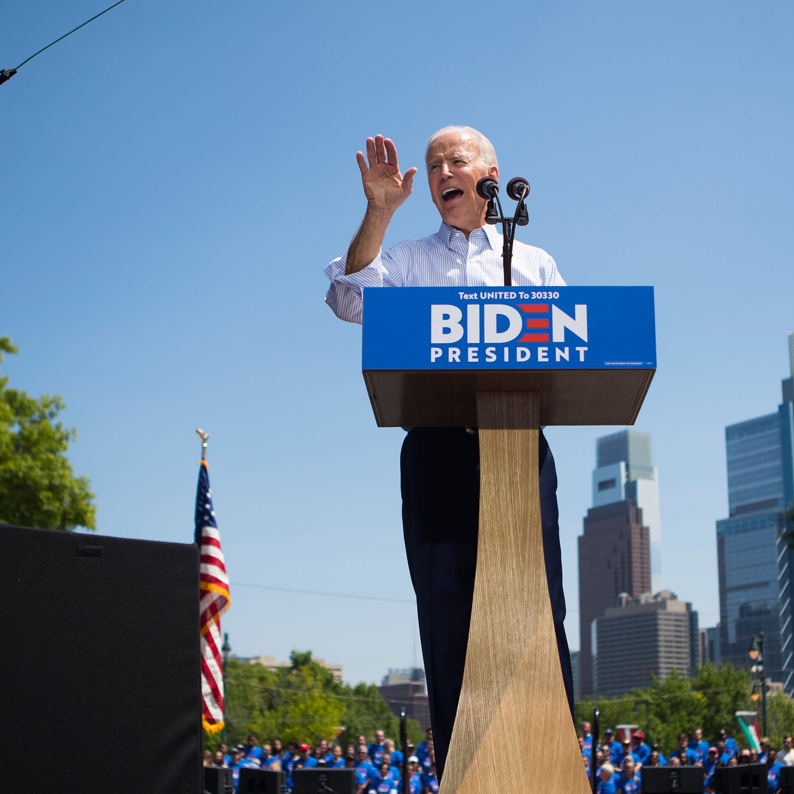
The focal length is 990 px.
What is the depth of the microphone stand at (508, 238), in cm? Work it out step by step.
Endpoints: (524, 204), (505, 285)
True span ≈ 27.2 cm
Apparent span = √((524 - 505)² + (285 - 204)²) = 83 px
Distance from the camera = focal length × true span / apparent span = 990 × 27.2 / 83 = 324.4 cm
